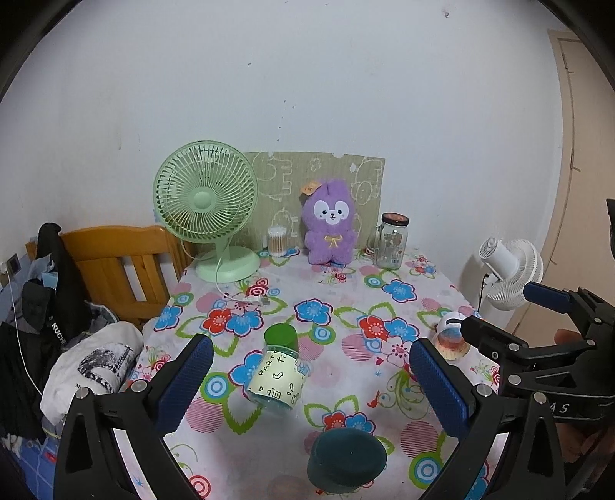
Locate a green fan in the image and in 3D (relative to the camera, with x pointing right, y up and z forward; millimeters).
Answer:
(208,204), at (-189, 119, 402)

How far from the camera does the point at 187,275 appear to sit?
0.554 m

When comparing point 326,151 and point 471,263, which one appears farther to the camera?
point 471,263

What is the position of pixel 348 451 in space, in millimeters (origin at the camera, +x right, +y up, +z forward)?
(31, -145, 145)

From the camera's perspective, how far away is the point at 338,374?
13.03 inches

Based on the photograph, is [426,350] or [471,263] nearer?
[426,350]

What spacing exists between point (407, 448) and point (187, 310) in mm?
464

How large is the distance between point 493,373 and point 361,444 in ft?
1.080

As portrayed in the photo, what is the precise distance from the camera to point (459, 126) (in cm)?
55.5

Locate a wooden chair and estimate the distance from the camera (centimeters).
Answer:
(115, 265), 61.3 centimeters

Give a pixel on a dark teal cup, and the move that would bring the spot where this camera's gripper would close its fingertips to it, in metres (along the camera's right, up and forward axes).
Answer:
[347, 465], offset (0.029, -0.116, 0.002)

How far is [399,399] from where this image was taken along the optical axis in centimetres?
28.6

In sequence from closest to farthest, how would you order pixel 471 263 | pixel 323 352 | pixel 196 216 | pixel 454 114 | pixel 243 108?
pixel 323 352 → pixel 196 216 → pixel 243 108 → pixel 454 114 → pixel 471 263

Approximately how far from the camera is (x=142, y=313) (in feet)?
2.328

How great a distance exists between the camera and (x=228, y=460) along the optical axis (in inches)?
7.98

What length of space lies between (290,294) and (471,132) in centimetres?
79.1

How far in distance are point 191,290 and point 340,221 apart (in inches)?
15.79

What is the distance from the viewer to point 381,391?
301 mm

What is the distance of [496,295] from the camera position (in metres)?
0.663

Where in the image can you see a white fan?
(511, 271)

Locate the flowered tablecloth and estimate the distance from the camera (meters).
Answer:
(338, 292), 0.518 meters

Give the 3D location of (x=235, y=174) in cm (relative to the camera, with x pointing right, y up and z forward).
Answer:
(-13.8, 17.5, 40.1)
